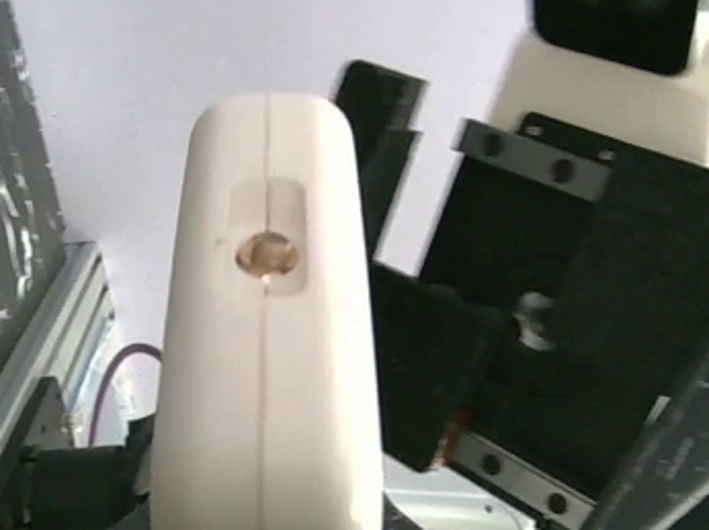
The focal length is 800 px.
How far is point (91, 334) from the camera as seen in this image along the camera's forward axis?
0.666 m

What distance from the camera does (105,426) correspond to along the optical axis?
678mm

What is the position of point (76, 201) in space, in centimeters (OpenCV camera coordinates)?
(-24.6, -5.6, 69.9)

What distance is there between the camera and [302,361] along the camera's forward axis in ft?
0.198

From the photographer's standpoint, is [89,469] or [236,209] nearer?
[236,209]

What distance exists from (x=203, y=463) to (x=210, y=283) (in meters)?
0.017

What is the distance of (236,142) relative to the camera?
0.079 metres

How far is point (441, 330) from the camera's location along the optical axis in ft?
0.708

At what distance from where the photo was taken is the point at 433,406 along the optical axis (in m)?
0.217

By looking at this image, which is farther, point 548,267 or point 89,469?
point 89,469

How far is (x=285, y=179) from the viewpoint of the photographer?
76 mm

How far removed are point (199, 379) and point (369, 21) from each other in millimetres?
635

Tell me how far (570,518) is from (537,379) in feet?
0.121

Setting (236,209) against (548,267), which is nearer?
(236,209)

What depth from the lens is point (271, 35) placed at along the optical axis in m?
0.658

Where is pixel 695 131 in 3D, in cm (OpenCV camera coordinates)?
(7.9, -3.1, 19.8)
